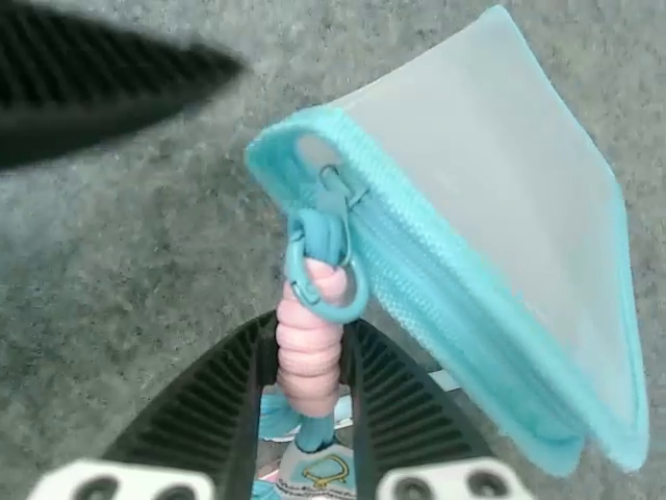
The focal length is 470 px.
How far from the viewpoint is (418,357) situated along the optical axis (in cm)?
24.7

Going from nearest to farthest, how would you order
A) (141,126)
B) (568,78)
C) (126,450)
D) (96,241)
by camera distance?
(126,450)
(141,126)
(96,241)
(568,78)

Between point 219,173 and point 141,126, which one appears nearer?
point 141,126

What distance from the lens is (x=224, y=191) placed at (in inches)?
9.38

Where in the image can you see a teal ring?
(324, 295)

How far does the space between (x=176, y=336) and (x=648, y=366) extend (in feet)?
0.86

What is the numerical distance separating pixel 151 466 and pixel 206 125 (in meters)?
0.19

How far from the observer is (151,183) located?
9.13 inches

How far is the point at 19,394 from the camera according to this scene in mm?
210

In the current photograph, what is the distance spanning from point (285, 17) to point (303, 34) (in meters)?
0.01

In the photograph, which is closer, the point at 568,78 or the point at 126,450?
the point at 126,450

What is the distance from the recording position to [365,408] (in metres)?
0.10

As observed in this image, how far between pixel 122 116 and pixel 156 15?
17.6 cm

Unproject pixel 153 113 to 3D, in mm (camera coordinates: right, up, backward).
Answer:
(-44, 32, -109)

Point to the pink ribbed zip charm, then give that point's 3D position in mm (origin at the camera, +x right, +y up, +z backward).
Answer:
[307,353], at (-9, -27, -123)

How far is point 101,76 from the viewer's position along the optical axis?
10.1cm

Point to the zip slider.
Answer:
(333, 193)

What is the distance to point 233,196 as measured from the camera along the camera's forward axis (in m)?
0.24

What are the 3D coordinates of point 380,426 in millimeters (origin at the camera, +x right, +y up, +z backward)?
(7, -34, -92)

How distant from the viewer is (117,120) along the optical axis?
0.332ft
